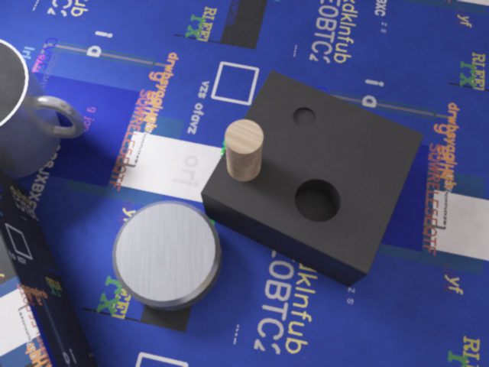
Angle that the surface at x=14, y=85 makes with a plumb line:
7°
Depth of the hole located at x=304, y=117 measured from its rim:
4 millimetres
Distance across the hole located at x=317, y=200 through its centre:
34 millimetres
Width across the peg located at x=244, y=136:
26 millimetres
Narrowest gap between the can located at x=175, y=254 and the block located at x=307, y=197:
4 millimetres
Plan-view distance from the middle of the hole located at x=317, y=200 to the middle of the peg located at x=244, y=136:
62 millimetres
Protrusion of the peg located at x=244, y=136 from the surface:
49 millimetres
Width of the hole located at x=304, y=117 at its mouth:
19 millimetres
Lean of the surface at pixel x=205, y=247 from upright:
90°
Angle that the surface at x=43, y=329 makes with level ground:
90°
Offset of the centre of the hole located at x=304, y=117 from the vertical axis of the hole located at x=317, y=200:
71 millimetres
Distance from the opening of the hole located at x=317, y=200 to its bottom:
26 millimetres
